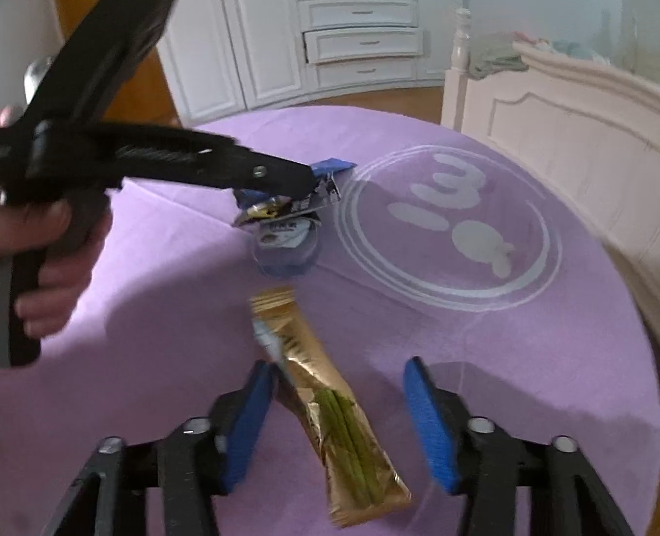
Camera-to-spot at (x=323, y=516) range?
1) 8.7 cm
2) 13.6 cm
1)

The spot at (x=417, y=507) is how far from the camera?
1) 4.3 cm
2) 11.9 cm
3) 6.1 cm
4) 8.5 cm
4)

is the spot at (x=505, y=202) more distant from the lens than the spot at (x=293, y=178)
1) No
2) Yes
2)

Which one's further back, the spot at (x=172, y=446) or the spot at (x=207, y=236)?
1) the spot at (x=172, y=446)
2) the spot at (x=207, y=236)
2)

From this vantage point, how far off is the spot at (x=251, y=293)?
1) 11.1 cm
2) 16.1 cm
2)

